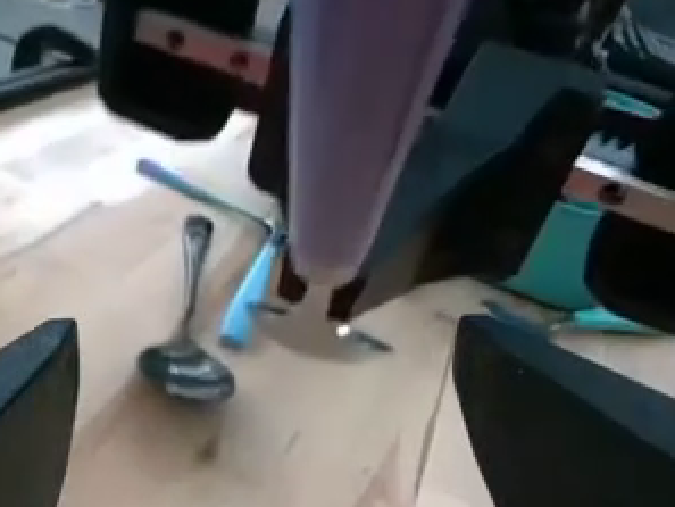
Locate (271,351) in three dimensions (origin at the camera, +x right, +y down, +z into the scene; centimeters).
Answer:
(-3.4, 4.9, 37.5)

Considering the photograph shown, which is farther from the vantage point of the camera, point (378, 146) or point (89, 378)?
point (89, 378)

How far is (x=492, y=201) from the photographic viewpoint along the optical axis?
0.599 feet

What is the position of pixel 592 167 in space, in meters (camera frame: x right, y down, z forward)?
(0.060, -0.021, 0.190)

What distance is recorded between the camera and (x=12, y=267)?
0.362 meters

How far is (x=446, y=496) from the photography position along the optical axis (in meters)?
0.330

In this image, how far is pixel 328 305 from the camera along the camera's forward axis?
134 mm

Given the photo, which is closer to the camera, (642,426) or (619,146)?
(642,426)

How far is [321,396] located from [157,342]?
83mm

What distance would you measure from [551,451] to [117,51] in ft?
0.541

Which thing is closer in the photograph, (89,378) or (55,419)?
(55,419)

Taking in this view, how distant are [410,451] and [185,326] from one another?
0.401 feet

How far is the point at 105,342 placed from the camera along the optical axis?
0.338 meters

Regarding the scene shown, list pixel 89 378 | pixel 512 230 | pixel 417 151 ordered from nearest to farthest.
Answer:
pixel 417 151 → pixel 512 230 → pixel 89 378

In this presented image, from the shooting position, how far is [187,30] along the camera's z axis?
19.9cm

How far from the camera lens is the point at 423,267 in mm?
169

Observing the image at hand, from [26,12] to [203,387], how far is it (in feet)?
13.387

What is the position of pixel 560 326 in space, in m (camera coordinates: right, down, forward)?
(0.137, 0.045, 0.500)

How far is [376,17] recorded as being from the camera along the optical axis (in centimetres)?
6.6

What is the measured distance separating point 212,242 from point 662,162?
0.307 metres

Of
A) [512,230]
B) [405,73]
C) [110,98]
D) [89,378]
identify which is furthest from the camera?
[89,378]

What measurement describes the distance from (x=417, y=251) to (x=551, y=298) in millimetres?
380

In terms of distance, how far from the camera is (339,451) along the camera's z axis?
0.330 meters
